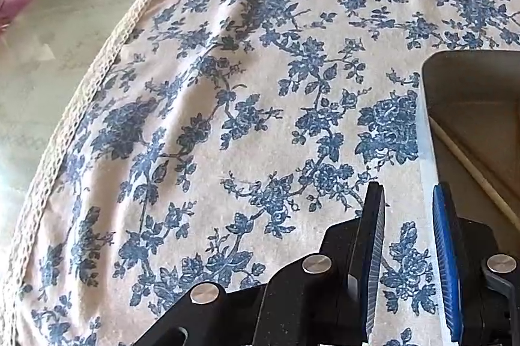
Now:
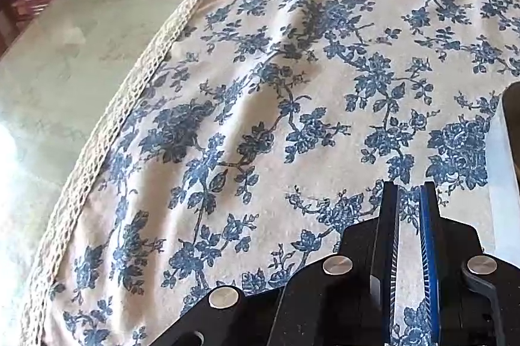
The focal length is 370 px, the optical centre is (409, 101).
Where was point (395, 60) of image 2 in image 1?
[328, 43]
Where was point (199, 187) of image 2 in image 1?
[143, 179]
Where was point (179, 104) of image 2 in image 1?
[127, 103]
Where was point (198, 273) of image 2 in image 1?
[144, 262]
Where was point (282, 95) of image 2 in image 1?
[219, 85]
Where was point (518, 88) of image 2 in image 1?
[442, 57]
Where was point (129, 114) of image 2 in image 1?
[82, 117]
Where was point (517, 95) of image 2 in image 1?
[440, 64]
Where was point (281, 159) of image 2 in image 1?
[217, 147]
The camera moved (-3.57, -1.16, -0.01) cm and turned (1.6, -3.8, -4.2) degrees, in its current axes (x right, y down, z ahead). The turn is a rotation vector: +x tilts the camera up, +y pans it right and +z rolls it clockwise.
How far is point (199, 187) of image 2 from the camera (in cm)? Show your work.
In image 1: (143, 179)
Lens distortion: too large to triangulate
Depth ≈ 23.0 cm
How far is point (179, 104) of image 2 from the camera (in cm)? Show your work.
In image 1: (127, 103)
Lens distortion: too large to triangulate
Depth ≈ 28.3 cm
